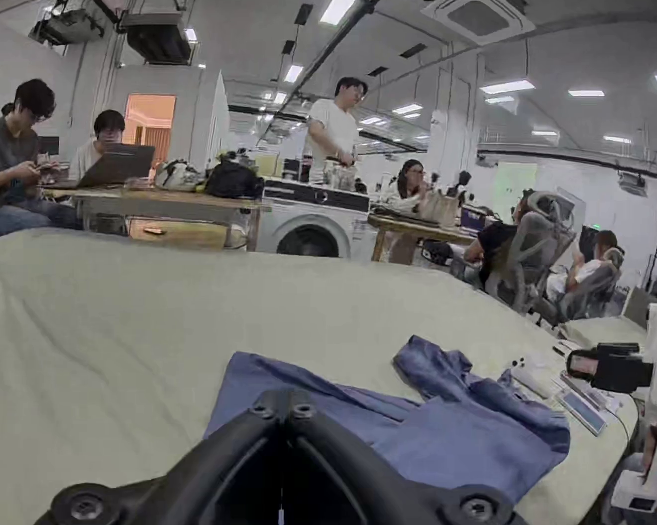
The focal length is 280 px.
If you measured straight from pixel (481, 52) to pixel (393, 249) with a ruler, what would you get?
Answer: Roughly 6.9 m.
How far into the scene is pixel (313, 202), counting from the camera?
Answer: It's 1.4 m away.
depth of pixel (153, 134)
Answer: Estimated at 4.8 m.
Of pixel (476, 232) and pixel (481, 52), which is a longer way from the camera?
Answer: That's pixel (481, 52).
Estimate depth: pixel (331, 216).
Answer: 1.5 m.
